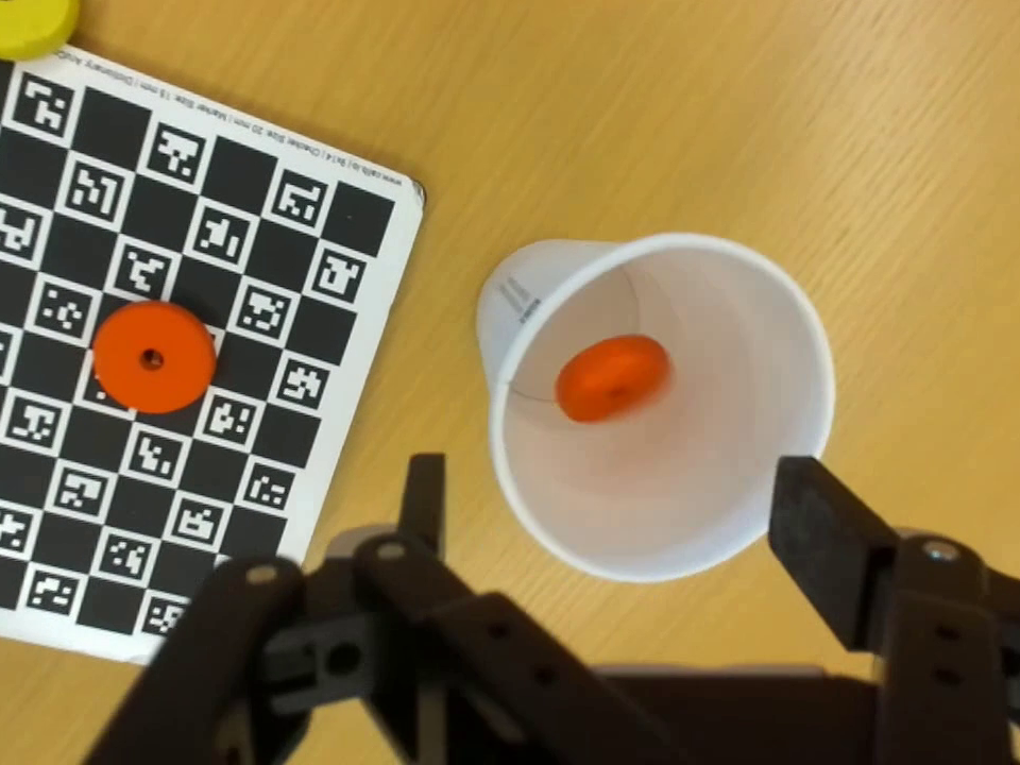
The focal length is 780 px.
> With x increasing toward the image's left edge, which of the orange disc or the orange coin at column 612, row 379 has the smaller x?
The orange coin
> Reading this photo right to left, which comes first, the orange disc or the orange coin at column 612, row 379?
The orange coin
